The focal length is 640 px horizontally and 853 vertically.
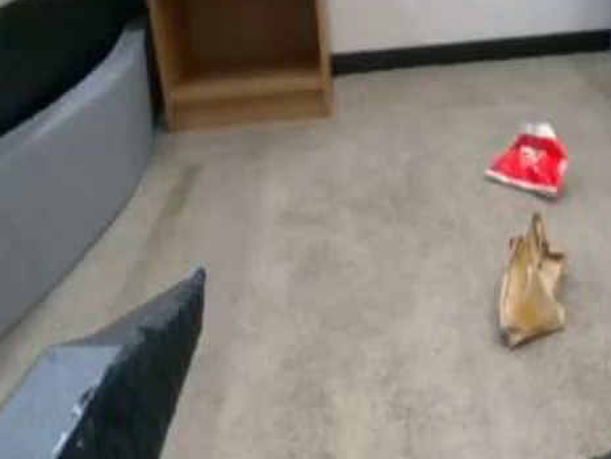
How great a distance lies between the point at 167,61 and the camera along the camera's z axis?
1.638 metres

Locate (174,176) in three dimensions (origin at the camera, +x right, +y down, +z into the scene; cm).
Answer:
(-26.7, -7.9, 141.6)

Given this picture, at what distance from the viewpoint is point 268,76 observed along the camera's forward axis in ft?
5.603

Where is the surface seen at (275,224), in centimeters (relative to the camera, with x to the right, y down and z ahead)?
(-4.8, -0.5, 117.0)

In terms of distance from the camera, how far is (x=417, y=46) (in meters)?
1.885

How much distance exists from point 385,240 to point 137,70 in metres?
0.698

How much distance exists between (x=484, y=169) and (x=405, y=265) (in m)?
0.345

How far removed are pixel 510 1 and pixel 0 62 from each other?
1340 millimetres

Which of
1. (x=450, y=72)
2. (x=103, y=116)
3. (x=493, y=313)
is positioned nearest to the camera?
(x=493, y=313)

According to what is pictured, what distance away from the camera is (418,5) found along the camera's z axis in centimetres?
185.4

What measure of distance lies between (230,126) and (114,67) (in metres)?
0.343

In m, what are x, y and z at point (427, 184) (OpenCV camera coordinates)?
(0.238, -0.064, 1.225)

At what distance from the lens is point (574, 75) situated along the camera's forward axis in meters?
1.675

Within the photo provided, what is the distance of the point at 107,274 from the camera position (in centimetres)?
109.9

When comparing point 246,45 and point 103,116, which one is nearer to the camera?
point 103,116

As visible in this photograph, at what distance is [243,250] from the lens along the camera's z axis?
3.637ft

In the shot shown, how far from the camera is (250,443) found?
2.373ft

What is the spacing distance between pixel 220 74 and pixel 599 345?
123.4 cm

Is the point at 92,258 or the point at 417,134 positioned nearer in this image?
the point at 92,258

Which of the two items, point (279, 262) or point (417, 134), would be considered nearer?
point (279, 262)

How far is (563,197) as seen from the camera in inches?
43.73

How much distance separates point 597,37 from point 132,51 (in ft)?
4.217

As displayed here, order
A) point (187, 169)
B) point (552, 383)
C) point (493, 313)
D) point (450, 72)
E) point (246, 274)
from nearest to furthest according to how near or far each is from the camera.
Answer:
1. point (552, 383)
2. point (493, 313)
3. point (246, 274)
4. point (187, 169)
5. point (450, 72)
